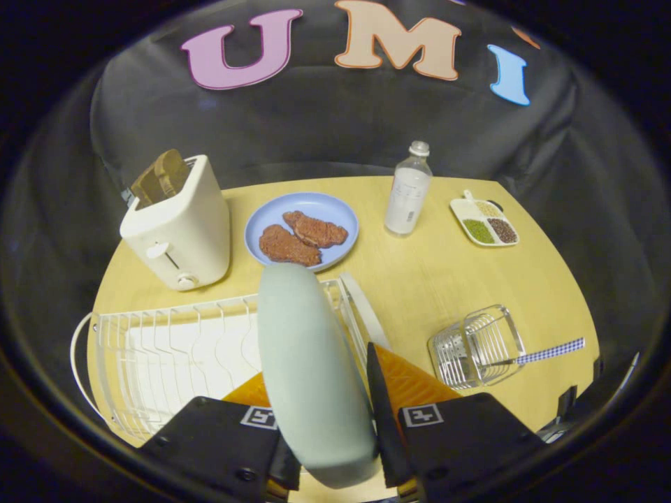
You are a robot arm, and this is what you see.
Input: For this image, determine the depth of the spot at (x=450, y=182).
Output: 24 in
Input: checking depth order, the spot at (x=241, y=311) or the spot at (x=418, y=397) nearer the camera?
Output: The spot at (x=418, y=397)
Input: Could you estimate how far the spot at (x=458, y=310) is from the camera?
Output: 13 in
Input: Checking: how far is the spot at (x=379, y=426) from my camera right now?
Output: 2 in
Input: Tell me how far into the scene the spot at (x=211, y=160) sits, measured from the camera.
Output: 22 in
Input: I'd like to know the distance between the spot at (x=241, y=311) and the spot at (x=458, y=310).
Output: 14 in
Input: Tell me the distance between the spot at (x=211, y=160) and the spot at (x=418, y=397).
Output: 29 in
